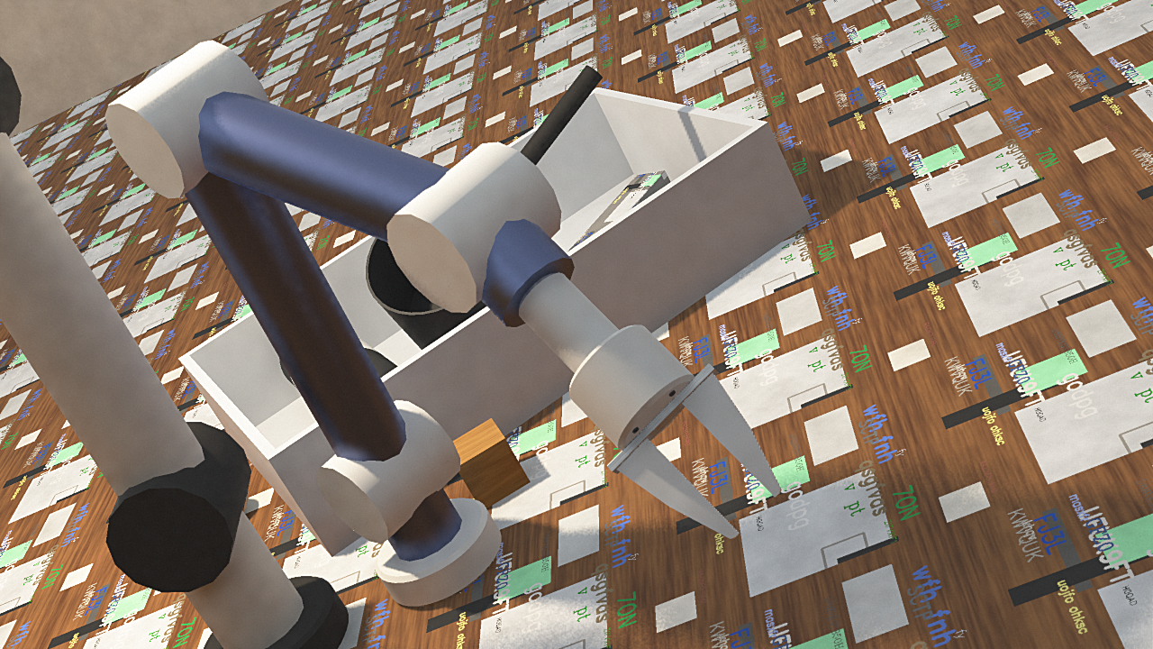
To grasp the cube at column 489, row 464, the gripper must open about 0.05 metres.
The z-distance from the camera to the cube at column 489, row 464 is 1.50 metres.
